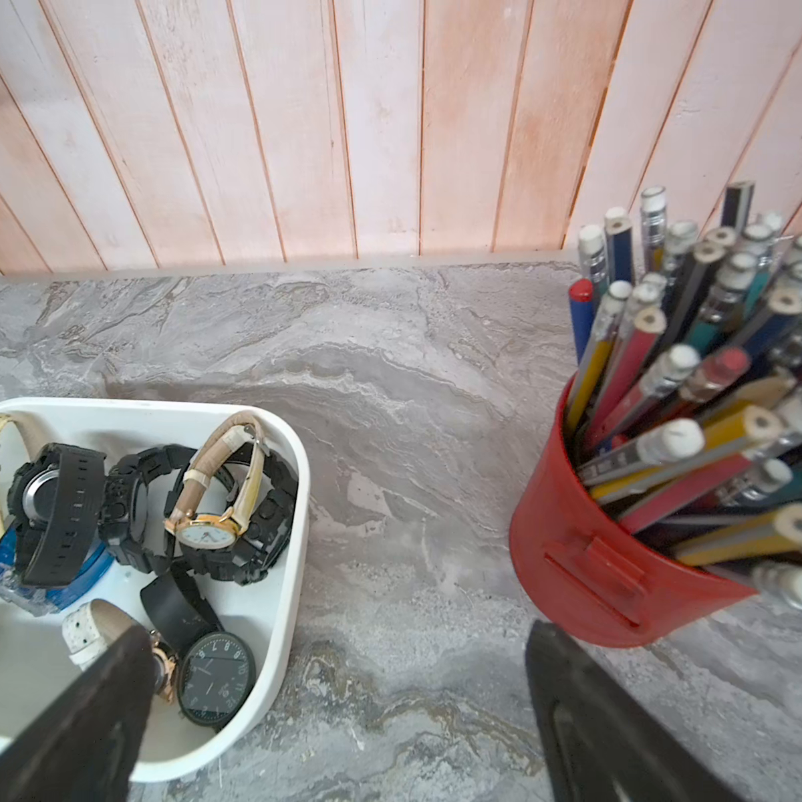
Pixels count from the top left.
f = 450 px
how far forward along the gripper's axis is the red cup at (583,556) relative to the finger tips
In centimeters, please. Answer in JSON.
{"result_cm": 7.2}
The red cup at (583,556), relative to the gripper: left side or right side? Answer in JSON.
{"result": "right"}
